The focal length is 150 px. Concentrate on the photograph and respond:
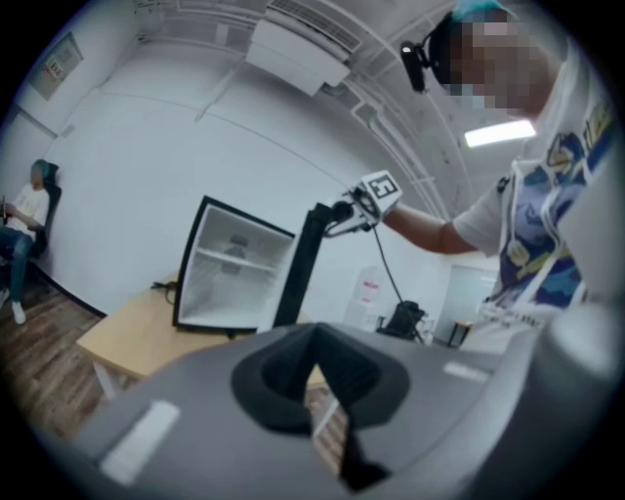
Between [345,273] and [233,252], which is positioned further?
[345,273]

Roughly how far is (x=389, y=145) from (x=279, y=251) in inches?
69.85

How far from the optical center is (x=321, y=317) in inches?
64.02

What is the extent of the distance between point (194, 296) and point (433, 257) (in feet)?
14.743

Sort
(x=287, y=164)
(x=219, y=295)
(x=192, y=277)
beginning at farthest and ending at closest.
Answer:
(x=287, y=164), (x=219, y=295), (x=192, y=277)

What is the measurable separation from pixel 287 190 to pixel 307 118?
0.972 meters

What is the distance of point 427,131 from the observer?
1.575m

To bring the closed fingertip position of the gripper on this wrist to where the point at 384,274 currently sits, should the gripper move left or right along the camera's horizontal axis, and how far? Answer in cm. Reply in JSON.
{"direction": "right", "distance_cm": 91.3}

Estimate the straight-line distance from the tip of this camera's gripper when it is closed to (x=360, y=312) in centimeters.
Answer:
176.7

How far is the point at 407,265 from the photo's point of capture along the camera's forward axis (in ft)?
8.222

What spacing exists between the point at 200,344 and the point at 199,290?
0.825 ft

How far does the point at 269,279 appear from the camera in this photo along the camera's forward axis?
0.726 m

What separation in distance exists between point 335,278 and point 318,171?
48.29 inches

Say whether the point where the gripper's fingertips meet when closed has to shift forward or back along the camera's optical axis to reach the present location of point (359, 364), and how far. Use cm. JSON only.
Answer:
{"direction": "back", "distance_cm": 4.6}

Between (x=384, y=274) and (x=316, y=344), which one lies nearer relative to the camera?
(x=316, y=344)

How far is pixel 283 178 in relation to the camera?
4.324 feet

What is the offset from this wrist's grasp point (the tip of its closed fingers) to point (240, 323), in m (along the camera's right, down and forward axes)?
(-0.324, 0.267, 0.453)

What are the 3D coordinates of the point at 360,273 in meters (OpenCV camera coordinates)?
(0.618, 0.313, 1.861)

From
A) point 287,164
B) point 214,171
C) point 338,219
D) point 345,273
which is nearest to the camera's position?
point 338,219

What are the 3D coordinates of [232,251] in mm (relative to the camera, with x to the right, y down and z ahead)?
(-378, 7, 641)

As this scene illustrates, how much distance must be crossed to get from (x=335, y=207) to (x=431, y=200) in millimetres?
2739

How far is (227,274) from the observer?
63.7 cm

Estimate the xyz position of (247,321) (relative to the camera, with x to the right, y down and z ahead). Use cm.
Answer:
(-30.2, 32.9, 60.2)

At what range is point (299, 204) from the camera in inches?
55.67

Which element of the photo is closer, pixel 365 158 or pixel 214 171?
pixel 214 171

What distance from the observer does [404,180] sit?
2.353 m

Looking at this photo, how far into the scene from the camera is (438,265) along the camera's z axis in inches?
136.80
